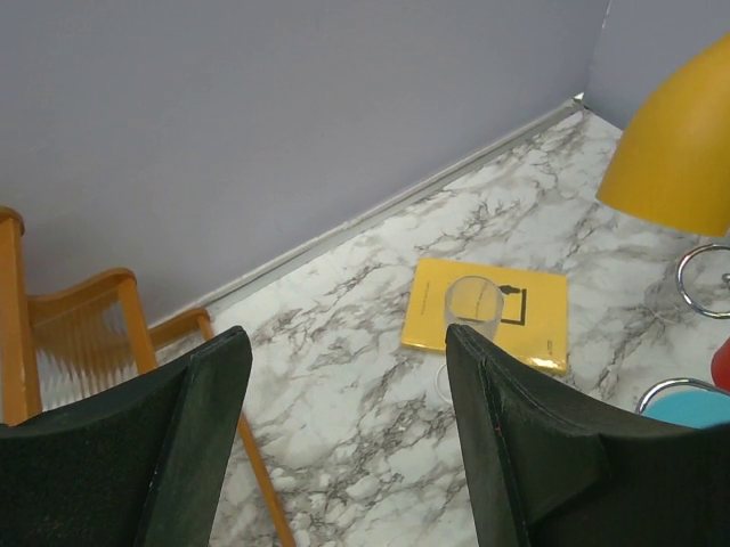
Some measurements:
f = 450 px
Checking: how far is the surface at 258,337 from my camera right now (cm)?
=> 66.0cm
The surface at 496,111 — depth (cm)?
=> 79.3cm
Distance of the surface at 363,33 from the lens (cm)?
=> 55.4cm
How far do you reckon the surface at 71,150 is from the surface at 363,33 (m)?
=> 0.362m
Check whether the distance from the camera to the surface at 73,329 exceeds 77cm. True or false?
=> false
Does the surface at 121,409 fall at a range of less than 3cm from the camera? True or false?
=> false
